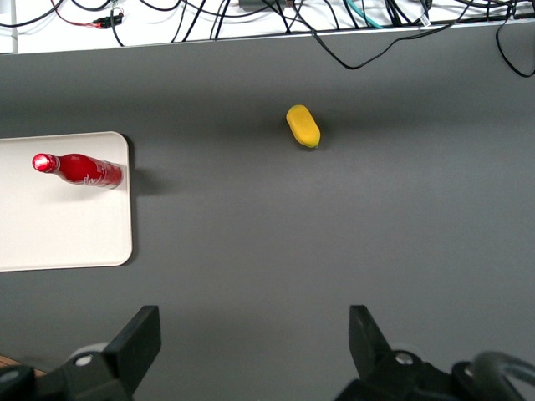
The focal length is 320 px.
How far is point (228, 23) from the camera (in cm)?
65.2
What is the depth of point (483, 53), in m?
0.632
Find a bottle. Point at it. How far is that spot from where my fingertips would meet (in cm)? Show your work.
Where the fingertips would meet: pixel (251, 311), depth ≈ 15.5 cm
Bottle: pixel (77, 169), depth ≈ 51.5 cm
Forward = object depth - fingertip depth = 51.5 - 15.5 = 36.0 cm
Right of the fingertips ≈ -30.3 cm
Down from the fingertips ≈ -10.4 cm
Total distance = sqrt(forward^2 + right^2 + down^2) = sqrt(36.0^2 + (-30.3)^2 + (-10.4)^2) = 48.2 cm
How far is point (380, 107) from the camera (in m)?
0.634
